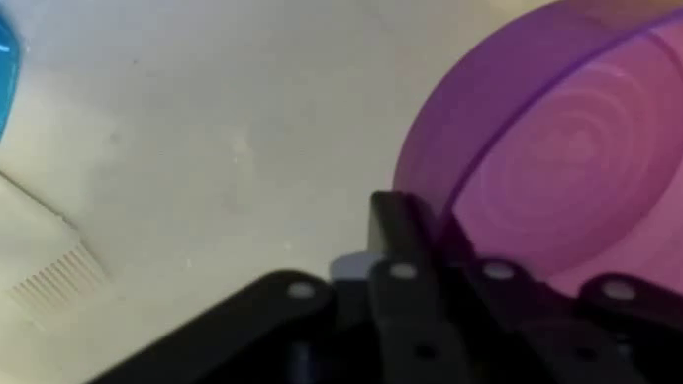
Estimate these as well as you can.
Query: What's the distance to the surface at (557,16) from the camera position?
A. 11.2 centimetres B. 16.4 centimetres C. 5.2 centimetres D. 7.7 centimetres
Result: B. 16.4 centimetres
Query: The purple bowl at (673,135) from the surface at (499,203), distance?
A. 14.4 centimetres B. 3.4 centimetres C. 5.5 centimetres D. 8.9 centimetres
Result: C. 5.5 centimetres
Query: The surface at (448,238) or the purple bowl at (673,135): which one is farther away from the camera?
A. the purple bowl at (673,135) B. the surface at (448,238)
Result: A. the purple bowl at (673,135)
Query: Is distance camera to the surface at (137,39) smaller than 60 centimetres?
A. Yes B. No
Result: A. Yes
